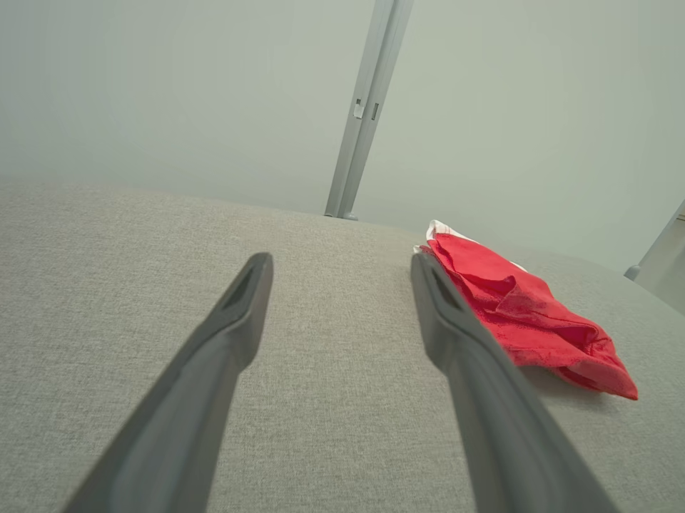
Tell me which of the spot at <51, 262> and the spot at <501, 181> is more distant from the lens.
spot at <501, 181>
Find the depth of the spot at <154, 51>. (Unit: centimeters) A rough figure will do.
60
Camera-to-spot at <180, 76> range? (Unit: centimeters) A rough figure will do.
63
